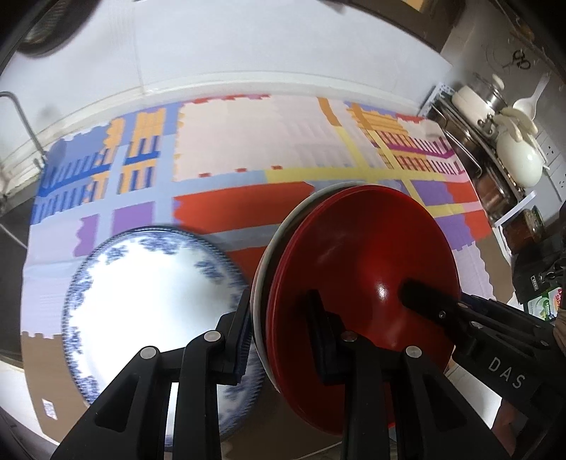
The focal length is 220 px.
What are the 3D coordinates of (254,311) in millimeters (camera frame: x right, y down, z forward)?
(-11, 30, 89)

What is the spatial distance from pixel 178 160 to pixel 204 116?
0.361 feet

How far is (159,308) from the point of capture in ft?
0.559

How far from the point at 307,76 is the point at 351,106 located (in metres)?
0.123

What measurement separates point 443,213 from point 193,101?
50.9cm

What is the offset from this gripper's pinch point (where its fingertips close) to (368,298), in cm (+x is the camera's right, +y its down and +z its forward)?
(5.9, 0.4, 0.3)

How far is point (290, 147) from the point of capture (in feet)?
1.015

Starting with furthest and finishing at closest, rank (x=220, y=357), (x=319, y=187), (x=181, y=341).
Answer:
(x=319, y=187)
(x=181, y=341)
(x=220, y=357)

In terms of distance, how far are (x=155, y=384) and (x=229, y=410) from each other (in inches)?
4.89

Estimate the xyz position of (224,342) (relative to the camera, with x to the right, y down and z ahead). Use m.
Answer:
(-0.021, 0.038, 0.074)

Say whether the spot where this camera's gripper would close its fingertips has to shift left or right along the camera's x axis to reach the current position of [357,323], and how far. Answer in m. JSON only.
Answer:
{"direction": "right", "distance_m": 0.051}

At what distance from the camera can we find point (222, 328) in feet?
0.273

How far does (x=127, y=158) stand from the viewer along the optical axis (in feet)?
0.835

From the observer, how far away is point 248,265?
21.8 centimetres

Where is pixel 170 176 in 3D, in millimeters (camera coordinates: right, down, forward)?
(-145, -85, 252)

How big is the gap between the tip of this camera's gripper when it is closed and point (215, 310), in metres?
0.075

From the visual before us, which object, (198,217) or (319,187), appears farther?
(319,187)

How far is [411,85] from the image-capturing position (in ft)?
1.283

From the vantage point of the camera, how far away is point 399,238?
0.393ft

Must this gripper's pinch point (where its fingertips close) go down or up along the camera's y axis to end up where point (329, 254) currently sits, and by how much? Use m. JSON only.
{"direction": "up", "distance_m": 0.027}

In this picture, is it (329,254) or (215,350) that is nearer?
(215,350)

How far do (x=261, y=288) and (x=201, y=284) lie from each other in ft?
0.372

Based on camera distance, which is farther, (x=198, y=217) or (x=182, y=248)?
(x=198, y=217)

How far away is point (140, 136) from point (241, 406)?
1.290 feet

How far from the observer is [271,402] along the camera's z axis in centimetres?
16.1

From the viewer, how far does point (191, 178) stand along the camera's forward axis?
0.256 m

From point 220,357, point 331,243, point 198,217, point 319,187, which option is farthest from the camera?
point 319,187
